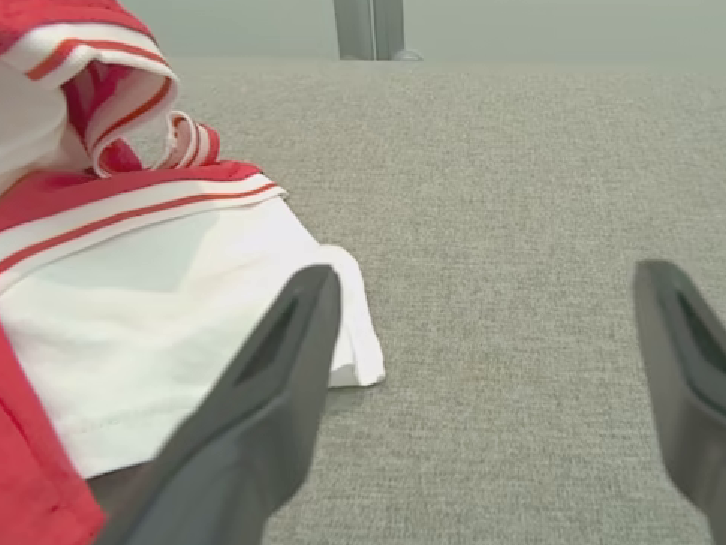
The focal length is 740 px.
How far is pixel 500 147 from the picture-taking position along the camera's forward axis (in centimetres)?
34.5

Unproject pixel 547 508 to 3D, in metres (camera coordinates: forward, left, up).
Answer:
(0.201, -0.050, -0.065)

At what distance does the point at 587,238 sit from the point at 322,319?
0.678 ft

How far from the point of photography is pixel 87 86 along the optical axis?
0.263m

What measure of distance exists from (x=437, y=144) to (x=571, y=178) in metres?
0.067

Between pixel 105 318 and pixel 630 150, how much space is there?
242 mm

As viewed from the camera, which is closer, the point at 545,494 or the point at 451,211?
the point at 545,494

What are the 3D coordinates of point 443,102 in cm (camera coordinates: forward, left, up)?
(39.0, -4.3, 9.1)

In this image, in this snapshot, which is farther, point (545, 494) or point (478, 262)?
point (478, 262)

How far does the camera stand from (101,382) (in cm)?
21.5

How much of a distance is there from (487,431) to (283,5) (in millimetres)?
646

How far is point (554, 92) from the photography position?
0.398 meters

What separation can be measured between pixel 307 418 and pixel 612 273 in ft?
0.667

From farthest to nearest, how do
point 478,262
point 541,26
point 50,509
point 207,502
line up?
point 541,26 > point 478,262 > point 50,509 > point 207,502

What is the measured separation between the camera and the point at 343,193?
1.045ft

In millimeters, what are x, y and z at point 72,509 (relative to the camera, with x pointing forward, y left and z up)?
(191, 69, -57)

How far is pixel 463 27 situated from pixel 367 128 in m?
0.443

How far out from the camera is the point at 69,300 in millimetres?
227

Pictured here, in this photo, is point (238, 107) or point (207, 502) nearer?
point (207, 502)

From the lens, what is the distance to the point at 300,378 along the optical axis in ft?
0.307

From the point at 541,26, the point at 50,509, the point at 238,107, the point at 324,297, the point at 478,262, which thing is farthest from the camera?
the point at 541,26

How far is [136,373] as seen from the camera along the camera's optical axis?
0.716ft

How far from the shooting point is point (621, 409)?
0.223m
